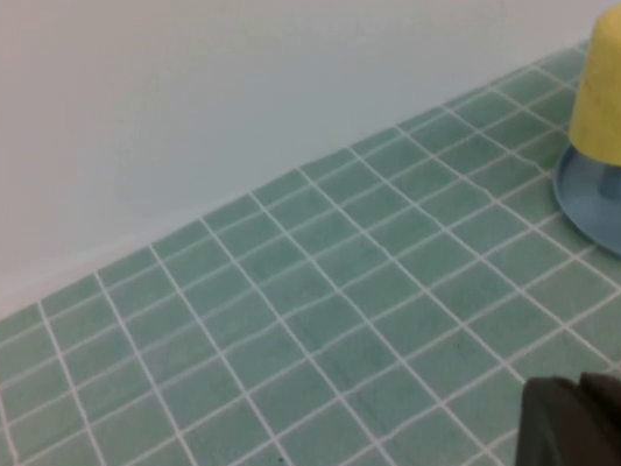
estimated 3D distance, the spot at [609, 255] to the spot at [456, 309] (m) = 0.114
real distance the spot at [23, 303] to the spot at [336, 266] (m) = 0.236
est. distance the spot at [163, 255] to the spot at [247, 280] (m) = 0.078
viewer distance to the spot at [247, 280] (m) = 0.521
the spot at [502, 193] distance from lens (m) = 0.553
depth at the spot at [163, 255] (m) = 0.554
